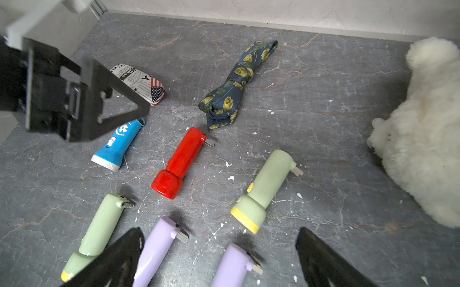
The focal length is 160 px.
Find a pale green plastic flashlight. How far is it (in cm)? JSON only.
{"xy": [248, 210], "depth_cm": 22.0}
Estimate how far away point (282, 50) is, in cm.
35.5
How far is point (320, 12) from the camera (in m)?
0.346
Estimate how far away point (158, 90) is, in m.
0.344
